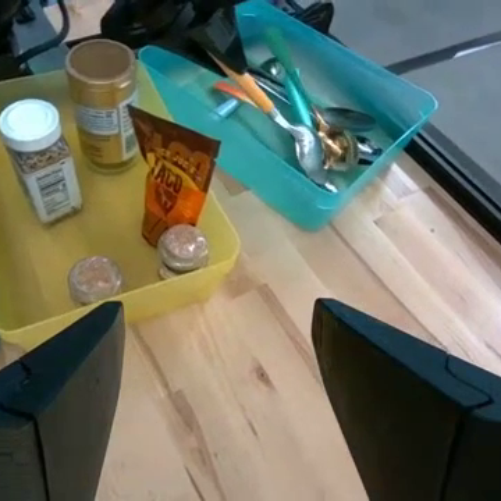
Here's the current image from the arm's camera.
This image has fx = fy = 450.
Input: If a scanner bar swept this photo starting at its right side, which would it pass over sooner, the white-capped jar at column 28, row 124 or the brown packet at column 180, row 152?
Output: the brown packet
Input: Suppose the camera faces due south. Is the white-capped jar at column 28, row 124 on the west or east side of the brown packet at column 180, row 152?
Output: east
